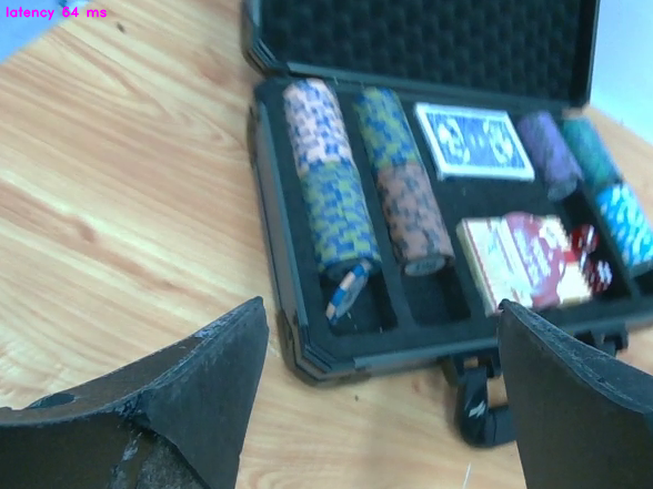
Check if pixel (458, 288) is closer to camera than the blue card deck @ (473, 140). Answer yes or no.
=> Yes
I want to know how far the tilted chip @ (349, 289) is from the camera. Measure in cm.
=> 26.5 cm
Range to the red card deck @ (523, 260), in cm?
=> 30.9 cm
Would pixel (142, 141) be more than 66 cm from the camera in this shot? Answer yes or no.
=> No
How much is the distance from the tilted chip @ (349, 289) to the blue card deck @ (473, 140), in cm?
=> 18.0 cm
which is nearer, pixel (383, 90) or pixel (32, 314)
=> Pixel (32, 314)
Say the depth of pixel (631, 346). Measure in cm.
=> 38.6 cm
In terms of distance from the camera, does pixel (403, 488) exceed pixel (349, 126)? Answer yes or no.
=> No
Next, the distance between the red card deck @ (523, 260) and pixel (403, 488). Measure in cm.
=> 16.3 cm
